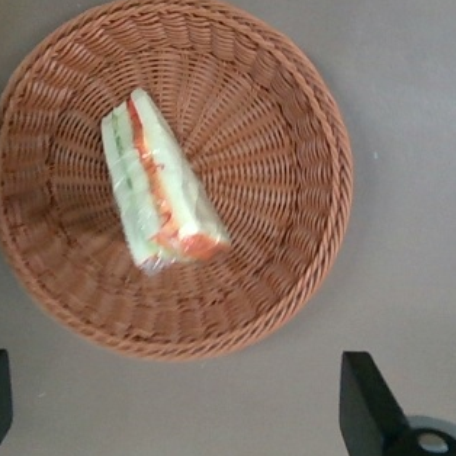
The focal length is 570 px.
- Measured side to side, is the woven basket larger than 21 cm? Answer yes or no.
- Yes.
